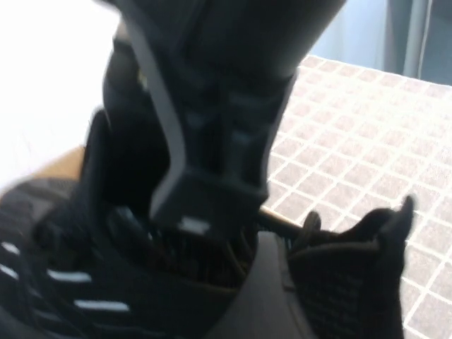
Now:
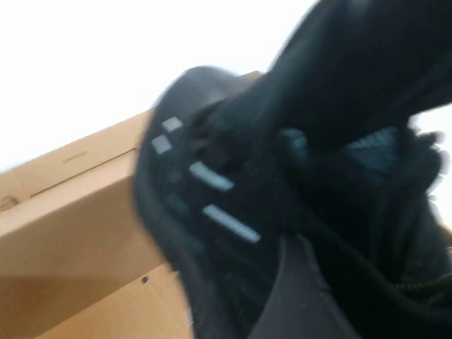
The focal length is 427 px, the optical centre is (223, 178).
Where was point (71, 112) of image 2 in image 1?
out of view
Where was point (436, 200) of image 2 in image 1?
[329, 198]
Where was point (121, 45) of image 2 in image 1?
[11, 102]
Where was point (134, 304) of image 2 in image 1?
out of view
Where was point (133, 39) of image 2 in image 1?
[22, 94]
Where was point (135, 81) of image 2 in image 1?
[34, 133]
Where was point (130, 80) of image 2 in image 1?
[27, 133]
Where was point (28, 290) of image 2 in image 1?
out of view
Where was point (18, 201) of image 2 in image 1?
out of view
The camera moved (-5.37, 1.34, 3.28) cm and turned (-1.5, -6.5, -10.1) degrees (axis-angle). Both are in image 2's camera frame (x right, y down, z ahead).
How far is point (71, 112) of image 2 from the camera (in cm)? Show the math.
Same point in image 1: out of view, so can't triangulate
Estimated depth ≈ 52.0 cm
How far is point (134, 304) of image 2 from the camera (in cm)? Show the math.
Same point in image 1: out of view, so can't triangulate
Estimated depth ≈ 39.7 cm
